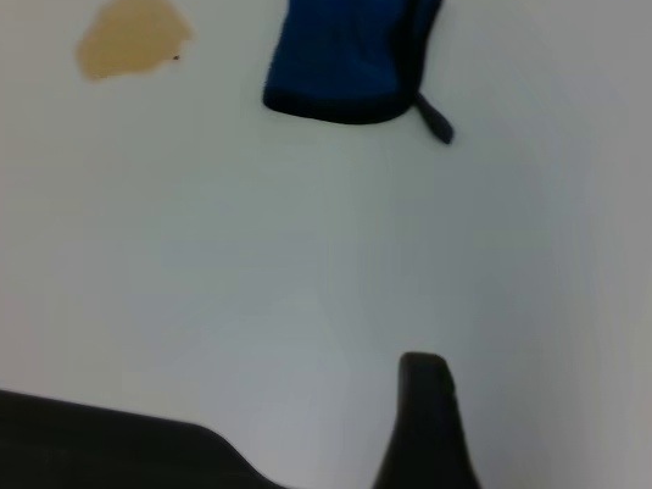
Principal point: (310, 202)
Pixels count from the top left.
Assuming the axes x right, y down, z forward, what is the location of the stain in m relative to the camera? (-0.128, -0.121, 0.538)
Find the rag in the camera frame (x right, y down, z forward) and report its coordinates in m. (0.026, -0.100, 0.514)
